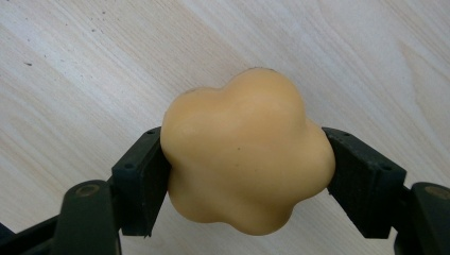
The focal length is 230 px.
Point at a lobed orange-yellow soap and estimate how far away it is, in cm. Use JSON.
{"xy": [247, 151], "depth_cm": 7.1}
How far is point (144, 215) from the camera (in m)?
0.07
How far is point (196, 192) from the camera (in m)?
0.08
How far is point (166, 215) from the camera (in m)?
0.16
